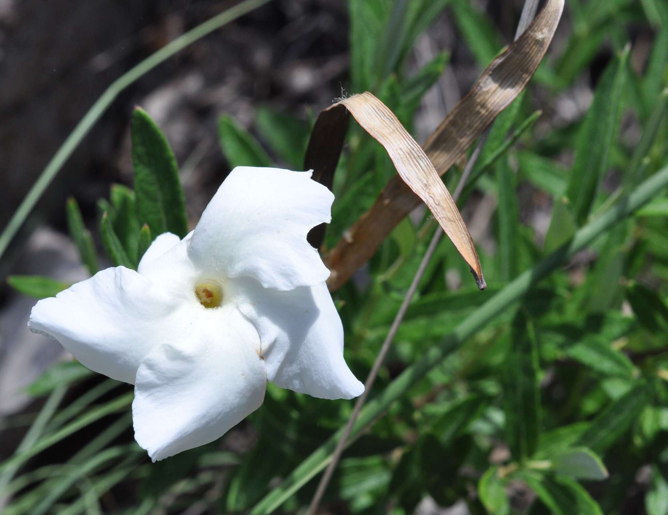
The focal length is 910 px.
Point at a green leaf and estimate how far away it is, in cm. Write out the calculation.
Pixel: (596, 137)
Opposite edges: (575, 219), (629, 47)
Size in the image = sqrt((629 - 575)**2 + (219 - 47)**2) = 180 px
Real size ~ 4.7 cm
Distance from the camera = focal length * real size / size in the image = 910 * 4.7 / 180 = 23.8 cm
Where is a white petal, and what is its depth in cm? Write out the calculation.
Pixel: (199, 383)
Opposite edges: (144, 448), (250, 323)
Size in the image = sqrt((250 - 144)**2 + (448 - 323)**2) = 164 px
Real size ~ 2.9 cm
Distance from the camera = focal length * real size / size in the image = 910 * 2.9 / 164 = 16.1 cm
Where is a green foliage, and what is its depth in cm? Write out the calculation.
Pixel: (156, 179)
Opposite edges: (137, 107), (168, 231)
Size in the image = sqrt((168 - 137)**2 + (231 - 107)**2) = 128 px
Real size ~ 2.9 cm
Distance from the camera = focal length * real size / size in the image = 910 * 2.9 / 128 = 20.6 cm
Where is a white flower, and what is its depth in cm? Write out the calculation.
Pixel: (226, 337)
Opposite edges: (113, 378), (330, 217)
Size in the image = sqrt((330 - 113)**2 + (378 - 217)**2) = 270 px
Real size ~ 4.8 cm
Distance from the camera = focal length * real size / size in the image = 910 * 4.8 / 270 = 16.2 cm
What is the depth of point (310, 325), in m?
0.16
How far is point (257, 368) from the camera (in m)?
0.16
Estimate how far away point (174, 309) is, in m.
0.17
